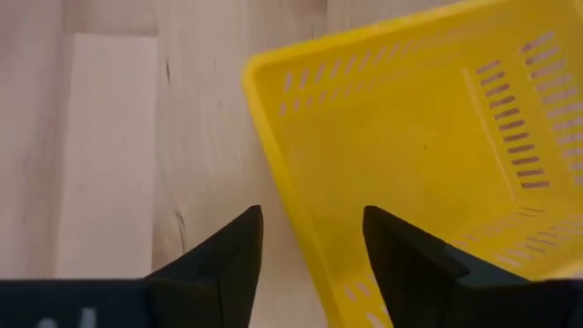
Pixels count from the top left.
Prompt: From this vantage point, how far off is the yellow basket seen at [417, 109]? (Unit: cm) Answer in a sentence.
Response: From where the picture was taken, the yellow basket seen at [417, 109] is about 16.2 cm away.

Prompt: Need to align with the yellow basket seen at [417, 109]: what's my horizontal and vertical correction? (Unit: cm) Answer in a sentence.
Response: Depth aside, aligning with the yellow basket seen at [417, 109] needs a move of 6.0 cm to the right and 2.8 cm up.

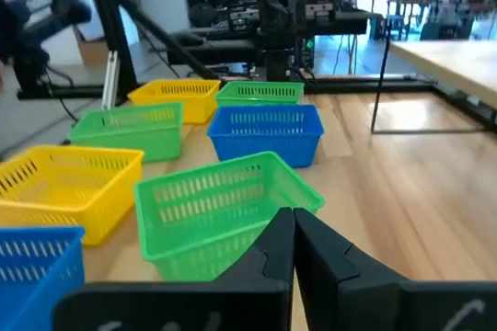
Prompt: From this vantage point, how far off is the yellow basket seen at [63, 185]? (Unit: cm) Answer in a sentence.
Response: From where the picture was taken, the yellow basket seen at [63, 185] is about 38.3 cm away.

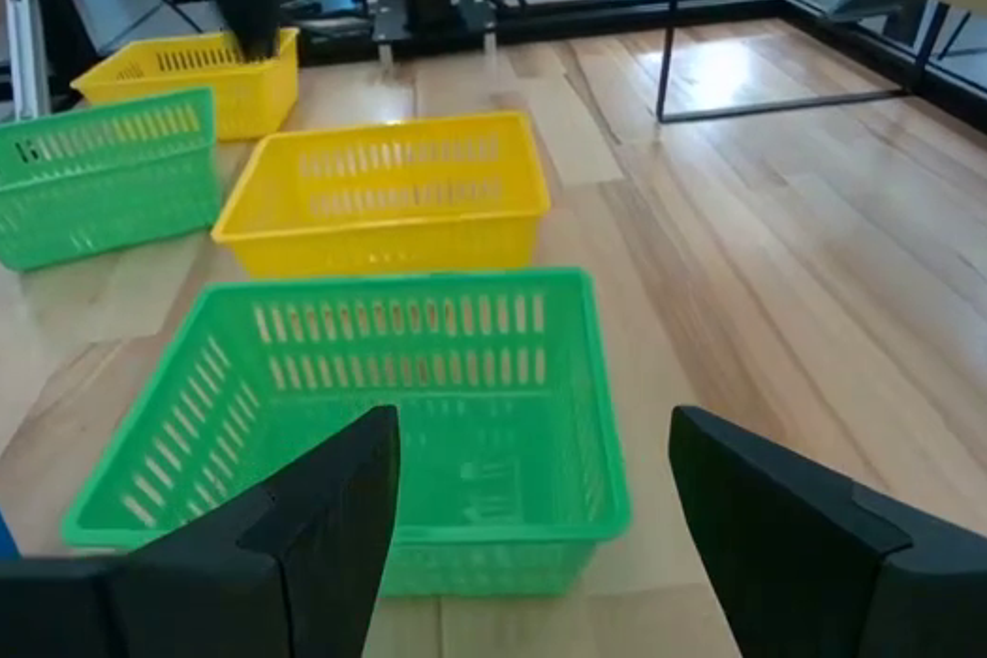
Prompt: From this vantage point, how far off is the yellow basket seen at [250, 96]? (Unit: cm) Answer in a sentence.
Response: From where the picture was taken, the yellow basket seen at [250, 96] is about 46.4 cm away.

